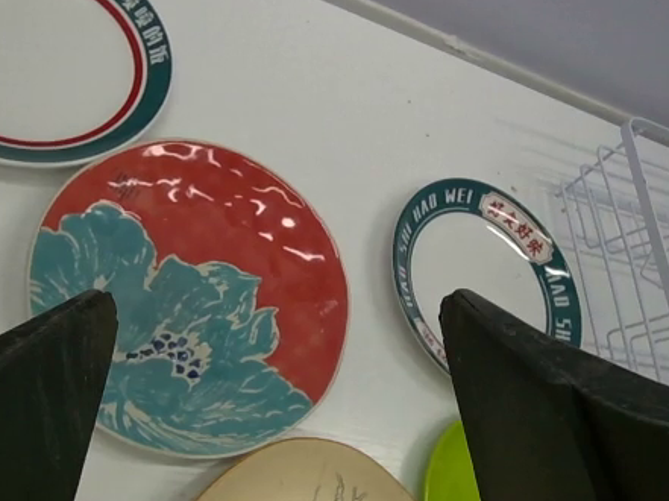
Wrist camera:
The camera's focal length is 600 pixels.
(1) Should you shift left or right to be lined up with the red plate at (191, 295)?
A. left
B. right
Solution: A
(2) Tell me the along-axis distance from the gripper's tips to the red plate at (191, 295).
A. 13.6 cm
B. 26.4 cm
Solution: A
